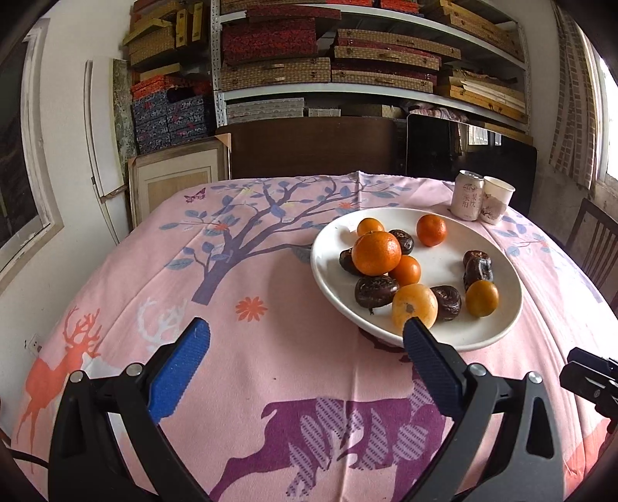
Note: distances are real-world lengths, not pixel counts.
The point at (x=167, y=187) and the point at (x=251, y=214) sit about 96.7 centimetres from each other.
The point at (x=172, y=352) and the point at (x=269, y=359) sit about 12.0 centimetres from each other.
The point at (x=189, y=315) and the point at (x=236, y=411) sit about 11.8 centimetres from each other.
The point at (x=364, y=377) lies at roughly 16.7 centimetres from the camera.
